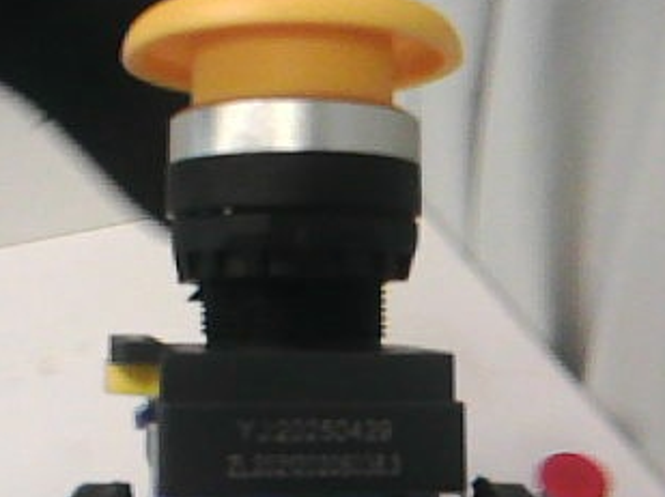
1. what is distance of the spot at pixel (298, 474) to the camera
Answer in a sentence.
Looking through the camera, the spot at pixel (298, 474) is about 10.1 cm away.
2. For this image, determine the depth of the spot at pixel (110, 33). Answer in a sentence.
Measured from the camera, the spot at pixel (110, 33) is 17.0 cm away.
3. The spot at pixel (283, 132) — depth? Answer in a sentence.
The distance between the camera and the spot at pixel (283, 132) comes out to 10.9 cm.
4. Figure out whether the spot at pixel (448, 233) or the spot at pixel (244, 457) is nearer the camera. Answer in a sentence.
When the spot at pixel (244, 457) and the spot at pixel (448, 233) are compared by distance to the camera, the closer is the spot at pixel (244, 457).
